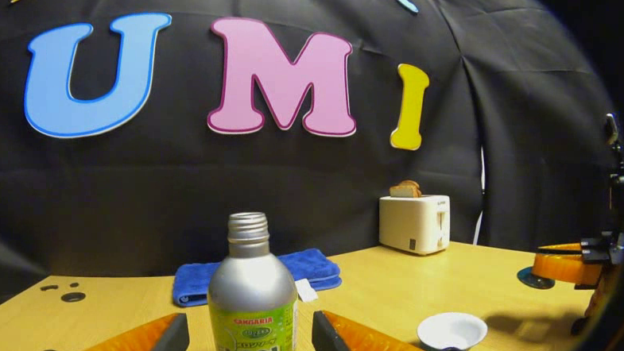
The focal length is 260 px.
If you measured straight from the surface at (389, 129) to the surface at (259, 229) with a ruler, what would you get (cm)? About 62.5 centimetres.
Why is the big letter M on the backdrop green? The letter M isn't green; it's pink.
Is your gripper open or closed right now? My gripper is open, with its fingers apart on either side of the bottle.
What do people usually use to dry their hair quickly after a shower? A hair dryer.
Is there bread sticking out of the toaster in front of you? Yes, there is.
